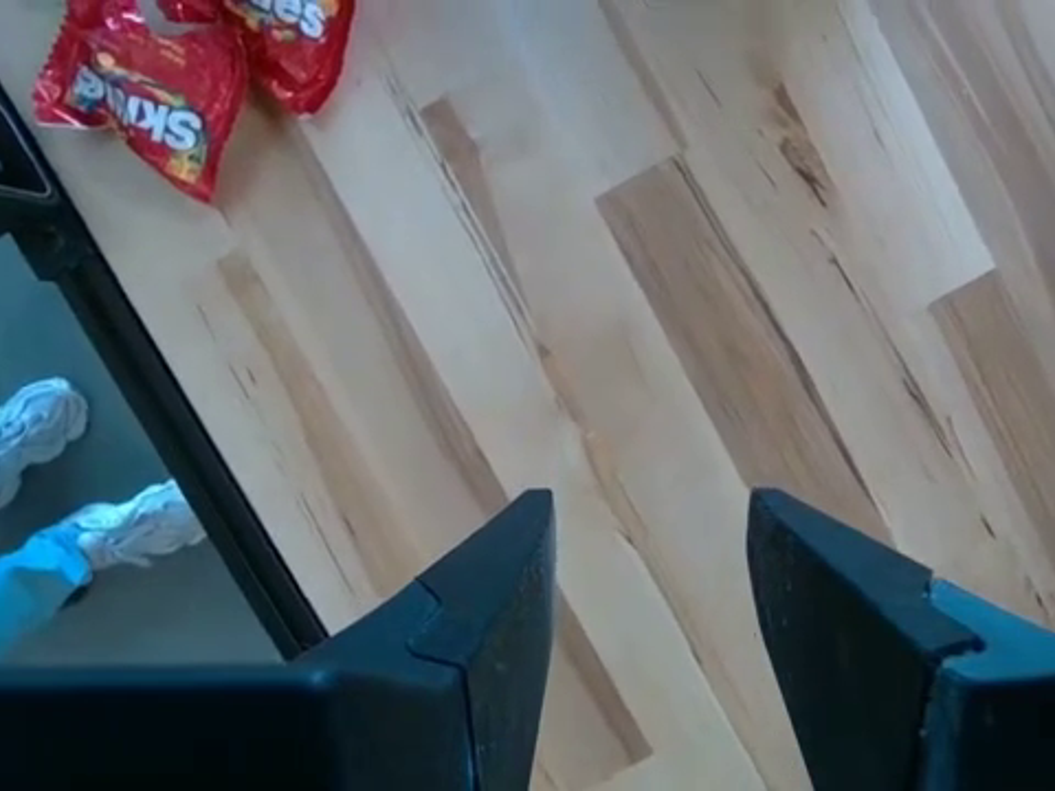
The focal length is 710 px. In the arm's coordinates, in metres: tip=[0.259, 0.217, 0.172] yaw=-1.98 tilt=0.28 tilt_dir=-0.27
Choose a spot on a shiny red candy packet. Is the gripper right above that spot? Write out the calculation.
Shiny red candy packet: pixel (148, 84)
Going straight down, the gripper lands at: (640, 402)
Gap right in the picture ≈ -0.179 m
Gap up in the picture ≈ 0.119 m
Picture right, in the arm's axes = (cos(yaw), sin(yaw)) = (cos(-1.98), sin(-1.98)) = (-0.398, -0.917)
Picture up, in the arm's axes = (-sin(yaw), cos(yaw)) = (0.917, -0.398)
Move = gap right * picture right + gap up * picture up = -0.179 * (-0.398, -0.917) + 0.119 * (0.917, -0.398) = (0.180, 0.117) m
Goal = tip + move = (0.259, 0.217) + (0.180, 0.117) = (0.439, 0.334) m
Length of the move = sqrt(0.180^2 + 0.117^2) = 0.215 m
Lined up (within 0.02 m)? 0.215 >= 0.02, so no
